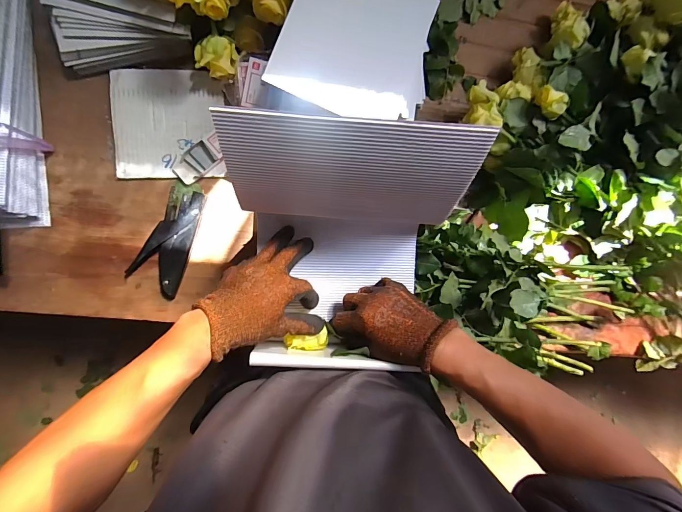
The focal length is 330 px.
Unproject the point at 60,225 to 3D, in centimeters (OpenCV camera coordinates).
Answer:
(-40.1, -4.3, 47.7)

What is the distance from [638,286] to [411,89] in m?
0.519

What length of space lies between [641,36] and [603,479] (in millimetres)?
593

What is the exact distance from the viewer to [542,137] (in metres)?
0.499

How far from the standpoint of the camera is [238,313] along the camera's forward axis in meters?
0.310

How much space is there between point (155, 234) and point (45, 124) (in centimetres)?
22.0

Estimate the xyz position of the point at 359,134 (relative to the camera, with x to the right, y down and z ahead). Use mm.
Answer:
(16, -106, 293)

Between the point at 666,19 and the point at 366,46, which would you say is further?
the point at 666,19

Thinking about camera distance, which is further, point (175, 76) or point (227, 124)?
point (175, 76)

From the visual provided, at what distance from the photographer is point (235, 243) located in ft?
1.697

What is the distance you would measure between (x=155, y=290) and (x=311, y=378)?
11.67 inches

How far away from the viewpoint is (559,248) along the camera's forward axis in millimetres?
594

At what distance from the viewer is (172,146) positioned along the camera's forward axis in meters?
0.493

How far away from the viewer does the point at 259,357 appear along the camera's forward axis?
0.367 metres

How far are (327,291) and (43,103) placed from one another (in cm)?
48.3

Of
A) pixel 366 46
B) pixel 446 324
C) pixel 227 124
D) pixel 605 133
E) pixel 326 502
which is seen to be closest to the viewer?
pixel 326 502

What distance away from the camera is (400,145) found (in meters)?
0.294

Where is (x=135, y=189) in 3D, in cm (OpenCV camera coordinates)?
(-30.1, -9.8, 49.2)

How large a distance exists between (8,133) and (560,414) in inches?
27.27

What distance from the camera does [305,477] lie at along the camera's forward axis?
232 millimetres

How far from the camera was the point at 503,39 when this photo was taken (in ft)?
1.880

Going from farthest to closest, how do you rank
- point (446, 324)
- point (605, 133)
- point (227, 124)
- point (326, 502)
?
point (605, 133) → point (446, 324) → point (227, 124) → point (326, 502)
